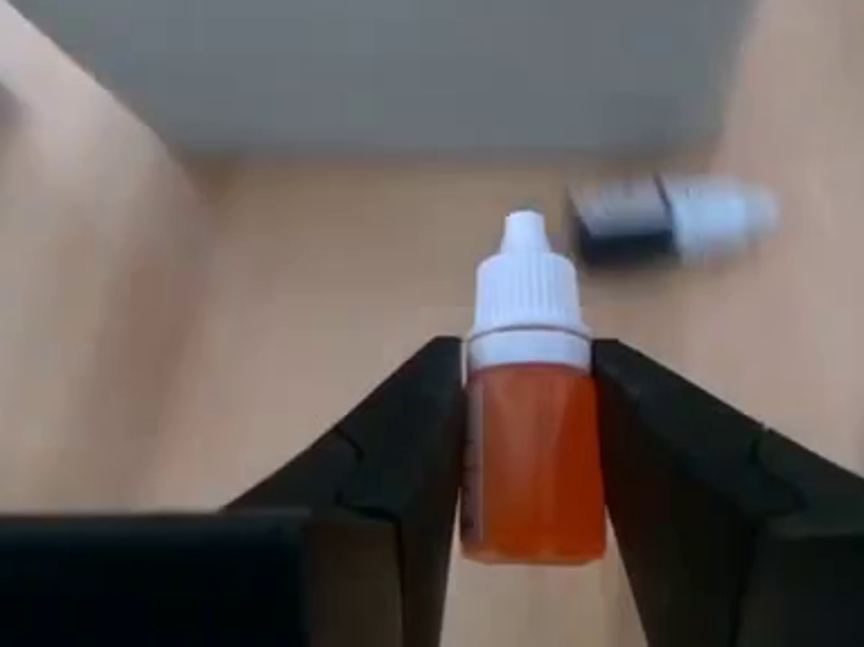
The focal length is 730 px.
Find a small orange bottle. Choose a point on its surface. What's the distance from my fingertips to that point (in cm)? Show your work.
Where the fingertips would meet: pixel (529, 377), depth ≈ 11.0 cm
Small orange bottle: pixel (533, 501), depth ≈ 9.0 cm
Ahead = object depth - fingertip depth = 9.0 - 11.0 = -2.0 cm
Right of the fingertips ≈ -0.1 cm
Down from the fingertips ≈ 1.2 cm
Total distance = sqrt(ahead^2 + right^2 + down^2) = sqrt((-2.0)^2 + (-0.1)^2 + 1.2^2) = 2.3 cm
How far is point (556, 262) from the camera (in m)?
0.11
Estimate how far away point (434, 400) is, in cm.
8.3
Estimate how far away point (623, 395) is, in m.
0.09
